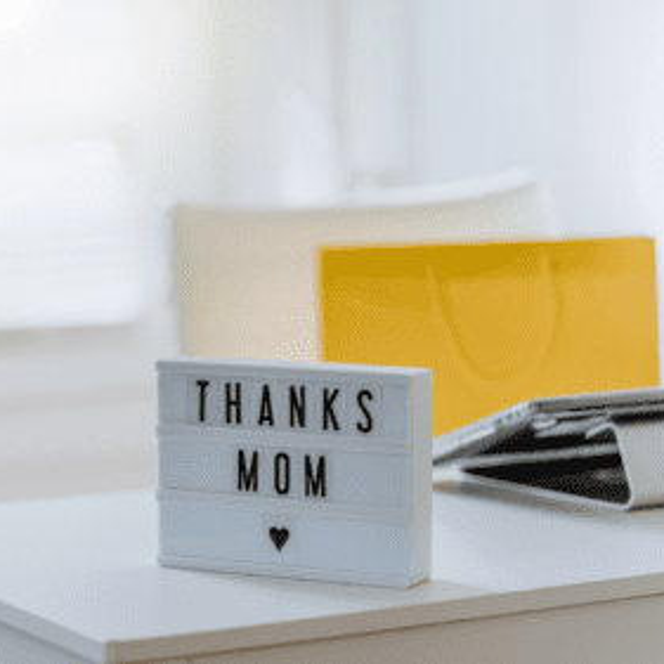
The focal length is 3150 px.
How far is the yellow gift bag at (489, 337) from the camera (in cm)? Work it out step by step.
Edges: (318, 341), (658, 330)
Physical size ≈ 32.0 cm
Size in the image = √((658 - 318)² + (341 - 330)²) = 340 px
Distance from the camera = focal length × physical size / size in the image = 3150 × 32.0 / 340 = 296.5 cm
